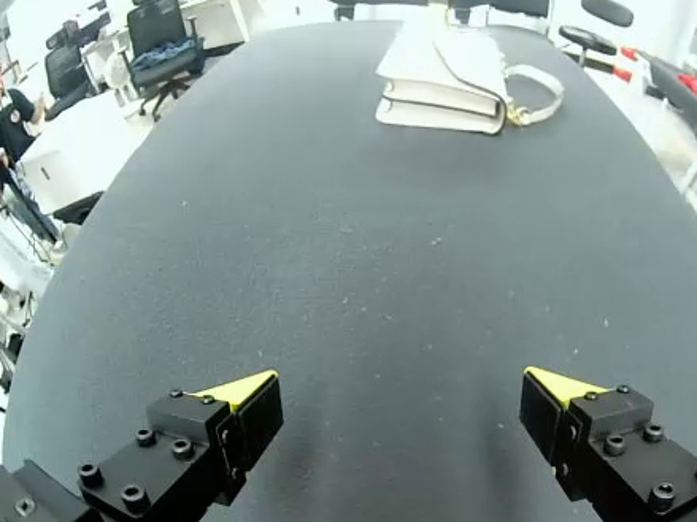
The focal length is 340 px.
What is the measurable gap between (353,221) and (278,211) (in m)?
0.061

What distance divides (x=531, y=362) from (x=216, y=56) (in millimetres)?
3587

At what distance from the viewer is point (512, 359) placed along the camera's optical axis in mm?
174

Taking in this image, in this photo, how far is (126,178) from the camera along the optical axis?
1.071 ft

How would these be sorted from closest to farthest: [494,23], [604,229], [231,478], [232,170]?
[231,478] → [604,229] → [232,170] → [494,23]

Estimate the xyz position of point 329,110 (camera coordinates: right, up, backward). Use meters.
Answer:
(-0.026, 0.170, -0.356)

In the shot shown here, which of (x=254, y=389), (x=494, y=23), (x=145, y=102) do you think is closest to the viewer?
(x=254, y=389)

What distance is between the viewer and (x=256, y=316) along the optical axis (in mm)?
208

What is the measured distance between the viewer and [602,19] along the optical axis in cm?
99.6

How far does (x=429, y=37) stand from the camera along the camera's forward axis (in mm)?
323

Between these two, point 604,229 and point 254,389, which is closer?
point 254,389

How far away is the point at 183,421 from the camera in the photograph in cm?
7.1

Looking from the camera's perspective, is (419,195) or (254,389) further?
(419,195)

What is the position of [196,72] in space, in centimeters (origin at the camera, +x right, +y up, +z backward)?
(-127.0, 145.8, -217.4)

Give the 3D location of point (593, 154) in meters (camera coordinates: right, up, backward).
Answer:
(0.266, 0.118, -0.286)

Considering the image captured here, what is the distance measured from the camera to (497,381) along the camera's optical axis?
0.167m

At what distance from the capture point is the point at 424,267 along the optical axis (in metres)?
0.218

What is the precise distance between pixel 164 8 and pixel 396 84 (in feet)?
8.341

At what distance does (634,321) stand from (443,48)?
12.92 inches

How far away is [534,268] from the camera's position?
0.208m

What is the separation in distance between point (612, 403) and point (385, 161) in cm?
26.3

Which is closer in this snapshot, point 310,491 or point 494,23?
point 310,491

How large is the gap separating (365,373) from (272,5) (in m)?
2.618
